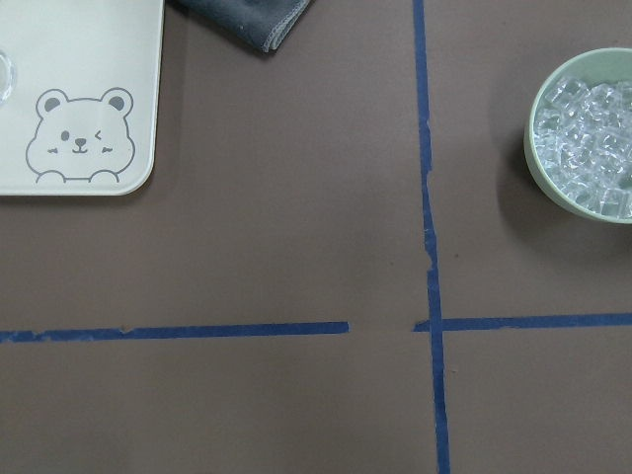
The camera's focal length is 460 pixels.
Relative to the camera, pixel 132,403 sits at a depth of 15.2 in.
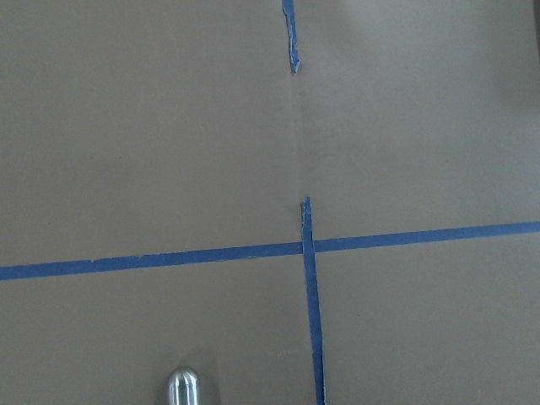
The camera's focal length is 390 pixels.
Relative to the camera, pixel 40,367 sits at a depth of 11.1 in.
